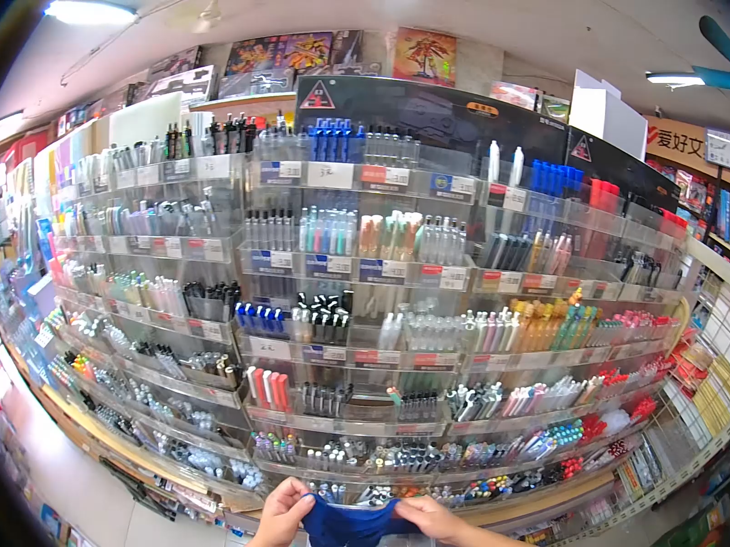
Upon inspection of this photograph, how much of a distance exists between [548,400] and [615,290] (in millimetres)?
216

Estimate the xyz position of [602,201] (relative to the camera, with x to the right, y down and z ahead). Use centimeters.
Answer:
(38.4, -12.0, 32.5)

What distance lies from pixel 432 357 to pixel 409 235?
5.97 inches

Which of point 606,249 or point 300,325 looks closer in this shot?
point 300,325

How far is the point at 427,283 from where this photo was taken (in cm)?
32.9

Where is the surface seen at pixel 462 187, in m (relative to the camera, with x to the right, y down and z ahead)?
(0.117, -0.105, 0.316)

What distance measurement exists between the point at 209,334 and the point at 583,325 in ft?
1.735

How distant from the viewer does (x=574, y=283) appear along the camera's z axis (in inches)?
12.45

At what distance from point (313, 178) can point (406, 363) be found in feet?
0.828

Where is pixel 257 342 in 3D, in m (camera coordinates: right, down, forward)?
(-0.140, 0.088, 0.337)

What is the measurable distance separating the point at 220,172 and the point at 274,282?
0.551 ft

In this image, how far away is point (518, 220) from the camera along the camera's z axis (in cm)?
35.7

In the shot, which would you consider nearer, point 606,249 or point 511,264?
point 511,264

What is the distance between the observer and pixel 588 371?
15.37 inches

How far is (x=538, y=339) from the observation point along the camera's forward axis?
32.4 centimetres

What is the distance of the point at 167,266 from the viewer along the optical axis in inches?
14.11

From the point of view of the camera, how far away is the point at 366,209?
355 mm

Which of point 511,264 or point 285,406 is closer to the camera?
point 511,264

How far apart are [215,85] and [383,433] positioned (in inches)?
89.32

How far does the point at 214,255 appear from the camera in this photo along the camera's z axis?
0.328 m

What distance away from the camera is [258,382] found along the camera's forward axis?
0.344 m
